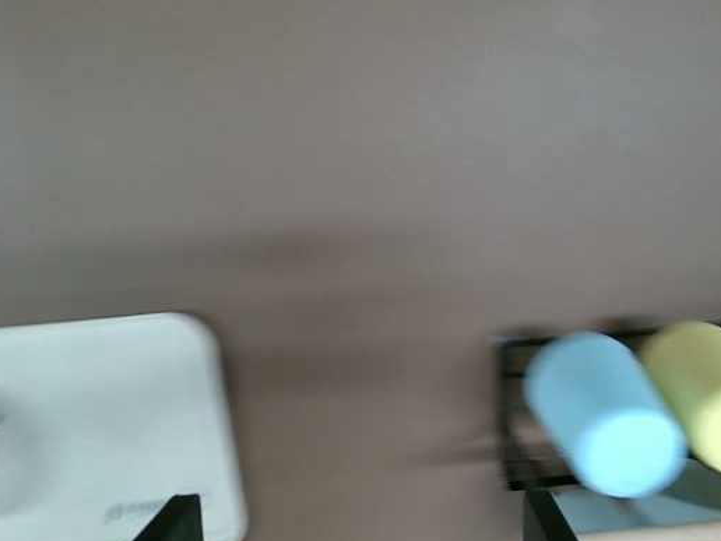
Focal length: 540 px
[INFO] measured depth of the spot at pixel x=509, y=249: 42 cm
[INFO] sensor-to-spot at pixel x=558, y=389 distance: 34 cm
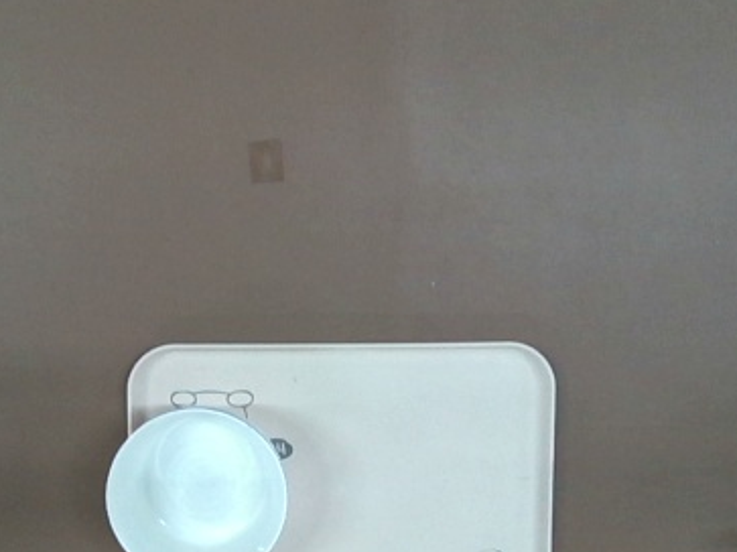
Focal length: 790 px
[INFO] measured depth of the spot at pixel x=583, y=427: 59 cm
[INFO] sensor-to-spot at pixel x=595, y=447 distance: 59 cm
